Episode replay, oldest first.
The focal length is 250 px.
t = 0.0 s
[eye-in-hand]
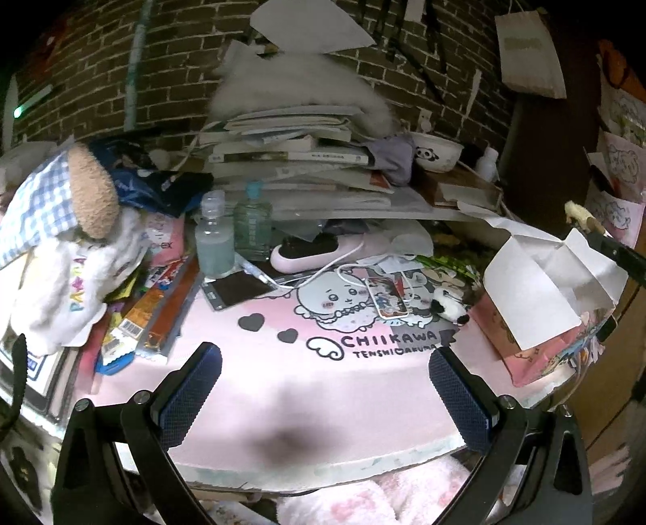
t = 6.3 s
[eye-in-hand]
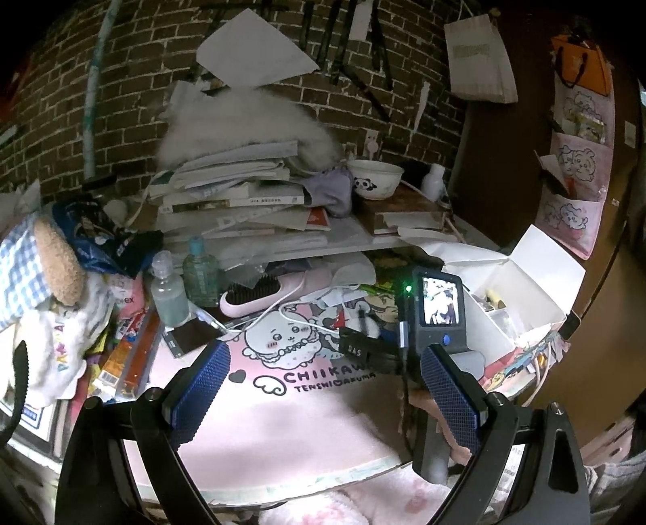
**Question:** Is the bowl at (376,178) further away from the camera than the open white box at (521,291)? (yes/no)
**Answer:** Yes.

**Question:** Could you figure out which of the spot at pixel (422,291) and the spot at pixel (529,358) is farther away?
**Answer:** spot at pixel (529,358)

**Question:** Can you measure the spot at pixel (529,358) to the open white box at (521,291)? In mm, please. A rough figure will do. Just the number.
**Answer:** 114

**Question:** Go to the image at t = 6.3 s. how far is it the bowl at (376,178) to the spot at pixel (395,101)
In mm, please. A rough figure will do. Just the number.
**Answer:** 417

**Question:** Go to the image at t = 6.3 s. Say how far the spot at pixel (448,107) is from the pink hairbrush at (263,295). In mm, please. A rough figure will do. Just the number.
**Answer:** 849

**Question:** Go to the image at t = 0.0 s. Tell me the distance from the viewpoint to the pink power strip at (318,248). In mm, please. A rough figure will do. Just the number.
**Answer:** 331

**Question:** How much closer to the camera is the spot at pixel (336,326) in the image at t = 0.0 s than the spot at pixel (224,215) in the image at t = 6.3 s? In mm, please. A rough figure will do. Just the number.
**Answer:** 91

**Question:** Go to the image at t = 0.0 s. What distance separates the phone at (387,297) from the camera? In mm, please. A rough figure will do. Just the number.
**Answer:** 324

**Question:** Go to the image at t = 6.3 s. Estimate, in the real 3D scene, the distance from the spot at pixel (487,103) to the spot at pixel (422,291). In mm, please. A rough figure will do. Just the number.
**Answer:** 815

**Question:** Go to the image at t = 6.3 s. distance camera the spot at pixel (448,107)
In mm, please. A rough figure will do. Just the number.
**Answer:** 632

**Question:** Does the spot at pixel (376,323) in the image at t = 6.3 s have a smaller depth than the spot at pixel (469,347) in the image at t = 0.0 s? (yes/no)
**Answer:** No.

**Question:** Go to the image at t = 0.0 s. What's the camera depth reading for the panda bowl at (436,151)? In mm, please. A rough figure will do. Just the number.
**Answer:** 361

